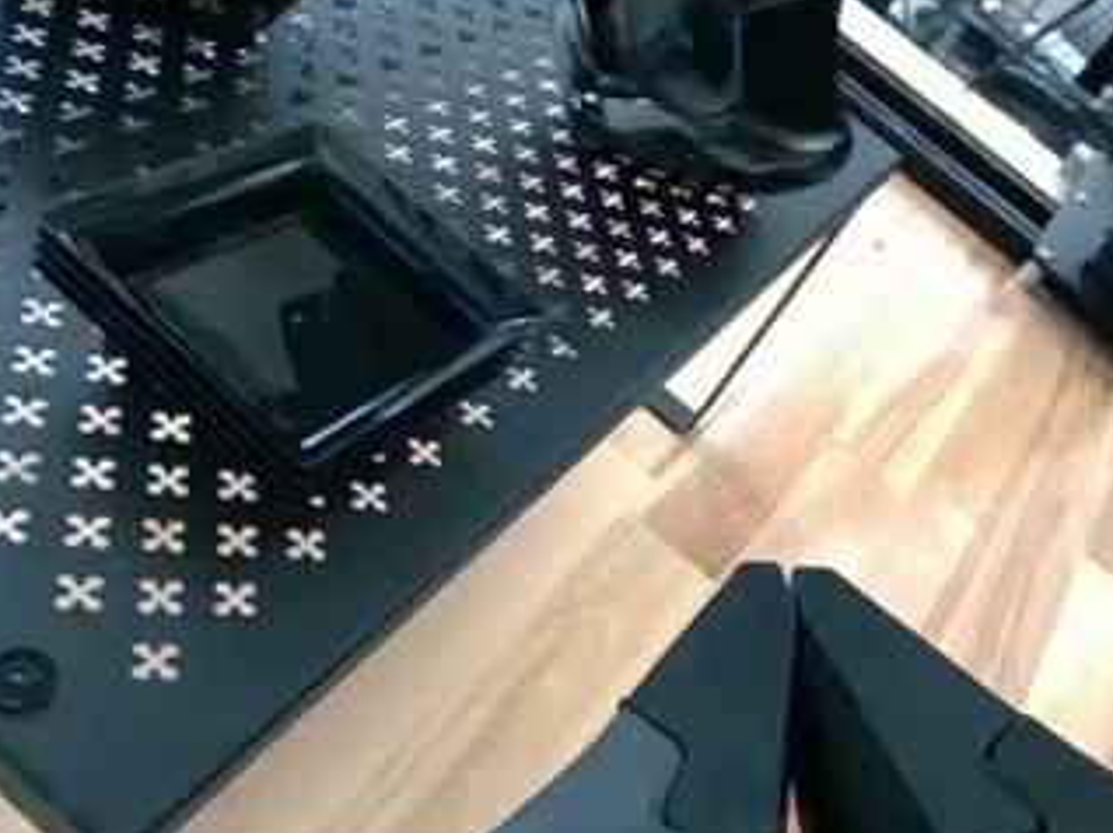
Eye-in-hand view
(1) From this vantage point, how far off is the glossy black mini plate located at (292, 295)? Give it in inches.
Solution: Depth: 8.4 inches.
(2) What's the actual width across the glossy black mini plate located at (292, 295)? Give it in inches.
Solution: 2.6 inches
